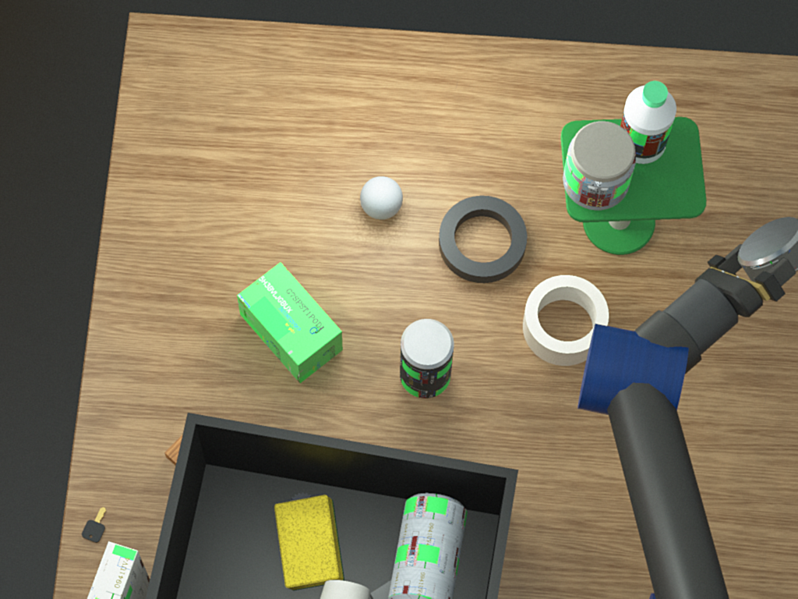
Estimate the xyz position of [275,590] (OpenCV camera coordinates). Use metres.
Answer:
(-0.153, 0.360, 2.578)

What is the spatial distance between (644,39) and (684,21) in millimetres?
82

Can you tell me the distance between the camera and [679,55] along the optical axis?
2.858 metres

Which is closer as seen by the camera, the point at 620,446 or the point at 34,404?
the point at 620,446

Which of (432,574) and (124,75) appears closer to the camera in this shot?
(432,574)

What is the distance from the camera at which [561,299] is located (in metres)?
2.722

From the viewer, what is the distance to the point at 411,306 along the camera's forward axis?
2.720 metres

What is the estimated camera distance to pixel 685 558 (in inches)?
85.50

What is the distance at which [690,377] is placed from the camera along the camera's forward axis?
268.8 centimetres

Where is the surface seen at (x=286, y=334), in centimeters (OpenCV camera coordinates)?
(-14.2, 4.4, 262.9)

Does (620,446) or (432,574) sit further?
(432,574)

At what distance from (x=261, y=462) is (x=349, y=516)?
13.2cm

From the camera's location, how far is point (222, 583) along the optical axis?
101.58 inches

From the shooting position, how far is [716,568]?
217.8 cm

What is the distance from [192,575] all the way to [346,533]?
19.8 cm

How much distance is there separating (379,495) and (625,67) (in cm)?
69.4

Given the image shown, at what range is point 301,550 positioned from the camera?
8.367 feet

